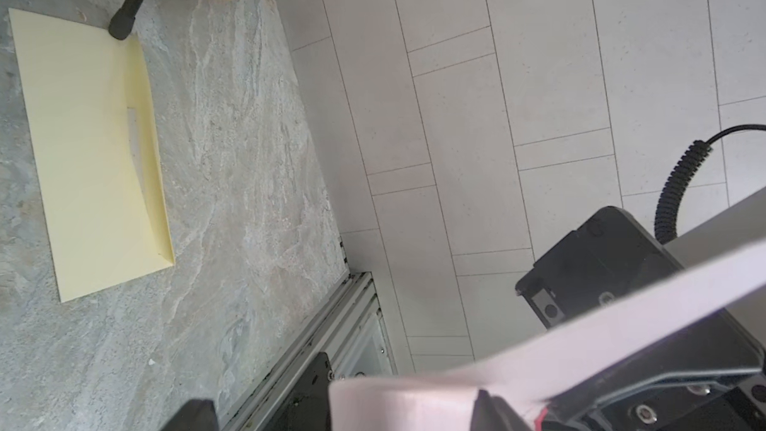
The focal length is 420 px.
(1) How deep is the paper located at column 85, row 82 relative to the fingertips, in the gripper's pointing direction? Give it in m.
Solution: I'd say 0.302 m.
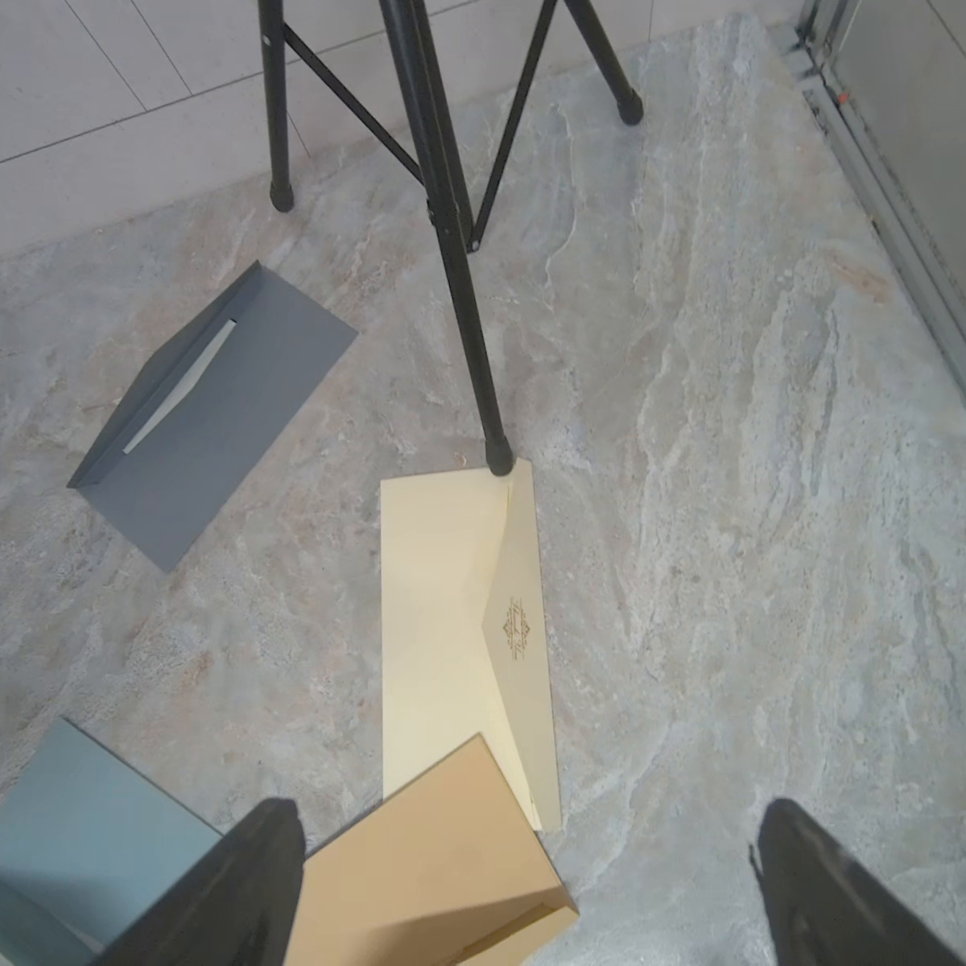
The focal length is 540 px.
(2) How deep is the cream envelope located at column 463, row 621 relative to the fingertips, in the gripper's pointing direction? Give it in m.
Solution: I'd say 0.235 m.
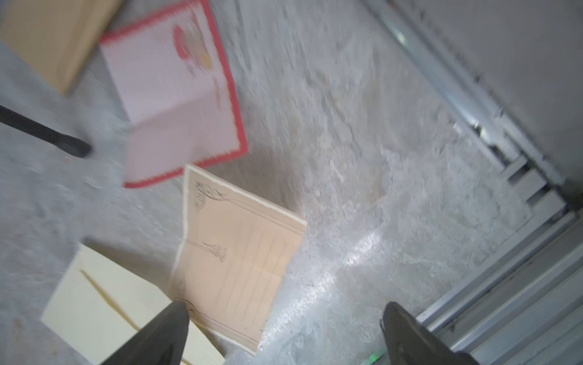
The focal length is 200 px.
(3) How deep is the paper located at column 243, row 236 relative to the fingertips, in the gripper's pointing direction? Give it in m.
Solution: I'd say 0.126 m.
